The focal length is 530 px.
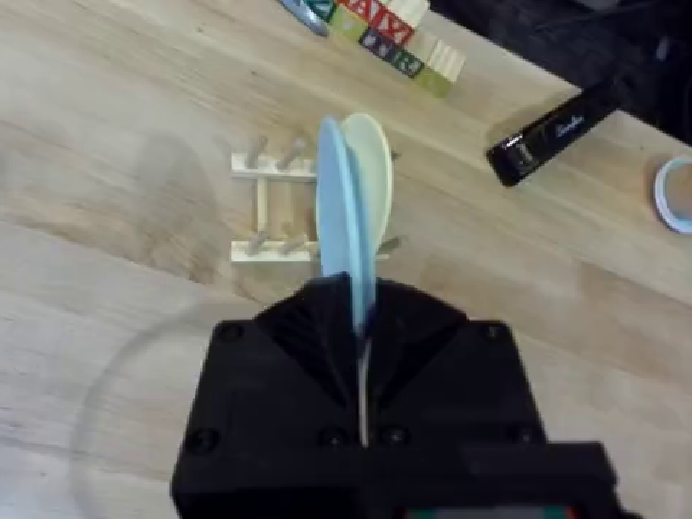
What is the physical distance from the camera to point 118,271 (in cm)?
37.8

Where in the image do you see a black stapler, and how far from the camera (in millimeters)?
(555, 129), 445 millimeters

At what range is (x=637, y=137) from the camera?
22.08 inches

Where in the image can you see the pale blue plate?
(339, 202)

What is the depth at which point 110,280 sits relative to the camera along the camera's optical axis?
375 millimetres

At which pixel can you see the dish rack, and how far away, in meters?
(261, 205), 0.409 meters

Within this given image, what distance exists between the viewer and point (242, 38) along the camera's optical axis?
0.433m

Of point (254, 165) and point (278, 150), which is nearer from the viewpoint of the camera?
point (254, 165)

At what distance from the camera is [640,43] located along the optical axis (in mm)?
1733

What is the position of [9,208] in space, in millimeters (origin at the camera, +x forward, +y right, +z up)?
(362, -228, 35)

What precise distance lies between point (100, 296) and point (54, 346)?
4.3 cm

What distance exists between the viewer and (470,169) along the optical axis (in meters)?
0.486

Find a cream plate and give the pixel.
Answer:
(372,172)

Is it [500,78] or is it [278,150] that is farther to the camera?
[500,78]

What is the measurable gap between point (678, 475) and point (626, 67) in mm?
1576

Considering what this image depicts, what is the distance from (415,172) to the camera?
18.38 inches

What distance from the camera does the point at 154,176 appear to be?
395 mm

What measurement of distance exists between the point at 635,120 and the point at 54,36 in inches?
21.85

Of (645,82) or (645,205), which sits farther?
(645,82)

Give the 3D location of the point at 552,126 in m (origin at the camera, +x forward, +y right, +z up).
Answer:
(0.446, 0.177, 0.114)

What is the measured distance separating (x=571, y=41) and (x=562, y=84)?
51.73 inches
